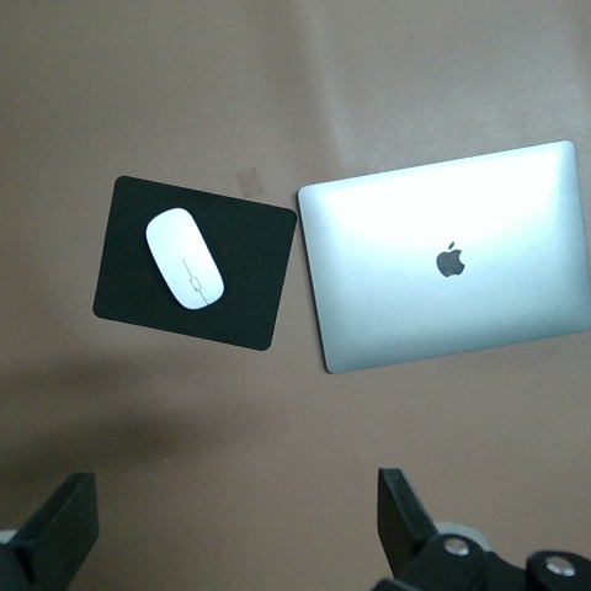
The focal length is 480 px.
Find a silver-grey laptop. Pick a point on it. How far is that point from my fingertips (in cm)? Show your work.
Where the fingertips would meet: at (239, 481), depth ≈ 16.4 cm
Silver-grey laptop: at (458, 255), depth ≈ 52.0 cm
Ahead = object depth - fingertip depth = 52.0 - 16.4 = 35.6 cm
Right of the fingertips ≈ 21.7 cm
Down from the fingertips ≈ -11.2 cm
Total distance = √(ahead² + right² + down²) = √(35.6² + 21.7² + (-11.2)²) = 43.2 cm
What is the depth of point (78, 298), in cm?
54.1
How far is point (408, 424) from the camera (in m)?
0.55
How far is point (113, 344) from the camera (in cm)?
54.6
